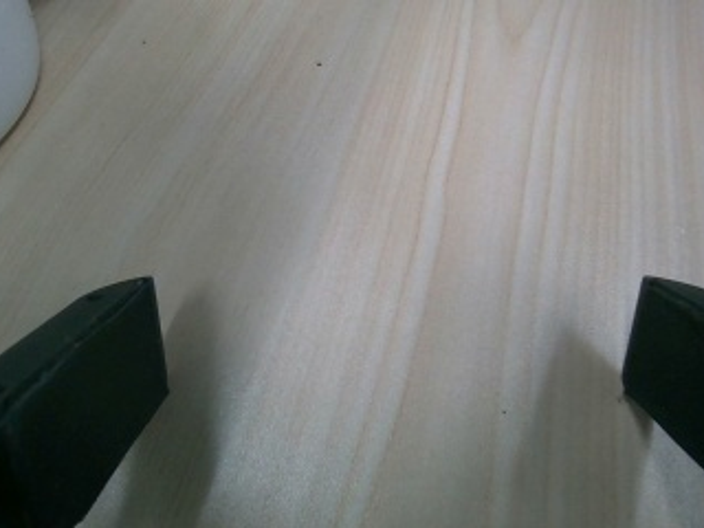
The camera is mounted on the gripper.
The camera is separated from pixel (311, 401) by 95mm.
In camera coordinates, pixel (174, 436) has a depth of 92mm.
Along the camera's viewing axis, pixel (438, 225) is 115mm out.
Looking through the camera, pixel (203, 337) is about 101mm away.
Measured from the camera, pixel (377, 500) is 88mm away.
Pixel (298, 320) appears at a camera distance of 103mm.
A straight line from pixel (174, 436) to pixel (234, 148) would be 71mm long.
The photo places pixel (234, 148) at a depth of 124mm.
